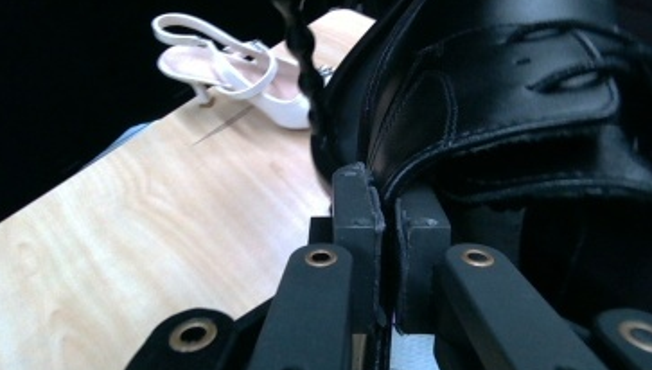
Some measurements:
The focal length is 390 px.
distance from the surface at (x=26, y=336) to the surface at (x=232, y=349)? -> Close to 14.7 in.
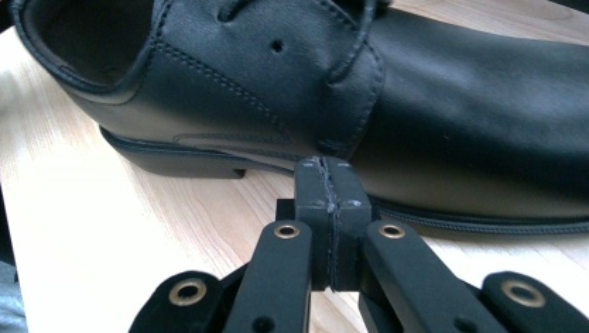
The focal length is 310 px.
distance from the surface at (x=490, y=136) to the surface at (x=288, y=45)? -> Close to 3.1 in.
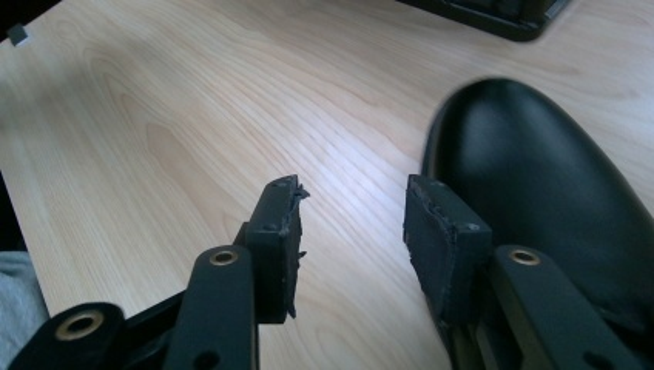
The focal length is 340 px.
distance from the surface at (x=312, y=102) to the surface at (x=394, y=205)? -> Close to 4.1 in.
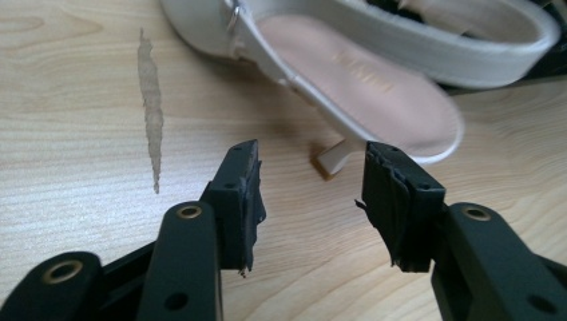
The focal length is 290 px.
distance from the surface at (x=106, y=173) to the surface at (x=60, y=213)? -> Close to 0.9 in.
